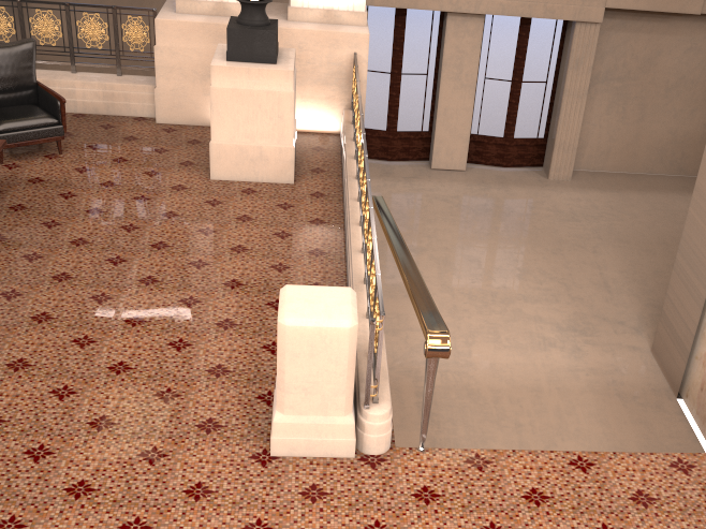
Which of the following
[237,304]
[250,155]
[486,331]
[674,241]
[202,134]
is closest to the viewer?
[237,304]

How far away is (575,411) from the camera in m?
10.6

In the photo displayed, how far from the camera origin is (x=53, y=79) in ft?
30.5

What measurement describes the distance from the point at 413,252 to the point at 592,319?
114 inches

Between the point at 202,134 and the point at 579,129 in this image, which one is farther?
the point at 579,129

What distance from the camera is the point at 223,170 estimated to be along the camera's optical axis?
8134 millimetres

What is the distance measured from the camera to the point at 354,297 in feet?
15.9

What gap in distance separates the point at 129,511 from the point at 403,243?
10.0 feet

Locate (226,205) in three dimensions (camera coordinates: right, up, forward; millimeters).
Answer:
(-1002, 462, 7718)

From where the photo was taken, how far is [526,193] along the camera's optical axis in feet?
53.5

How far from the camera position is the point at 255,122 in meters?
7.97

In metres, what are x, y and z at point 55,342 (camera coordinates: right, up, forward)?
(-1.78, -0.48, 5.77)

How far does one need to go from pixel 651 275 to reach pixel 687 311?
122 inches

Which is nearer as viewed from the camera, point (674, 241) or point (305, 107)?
point (305, 107)

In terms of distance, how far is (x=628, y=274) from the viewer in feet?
45.2

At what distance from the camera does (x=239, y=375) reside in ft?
18.3

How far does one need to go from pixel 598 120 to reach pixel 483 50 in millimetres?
2499

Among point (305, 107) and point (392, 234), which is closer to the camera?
point (392, 234)

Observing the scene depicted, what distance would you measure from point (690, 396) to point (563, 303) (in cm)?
260

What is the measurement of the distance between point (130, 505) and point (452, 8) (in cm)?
1243

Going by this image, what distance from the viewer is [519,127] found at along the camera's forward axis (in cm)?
1693

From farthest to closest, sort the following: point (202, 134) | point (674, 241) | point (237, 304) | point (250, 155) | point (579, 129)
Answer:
point (579, 129) → point (674, 241) → point (202, 134) → point (250, 155) → point (237, 304)

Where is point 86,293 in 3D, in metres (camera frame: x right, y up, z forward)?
(-1.74, -0.20, 6.32)
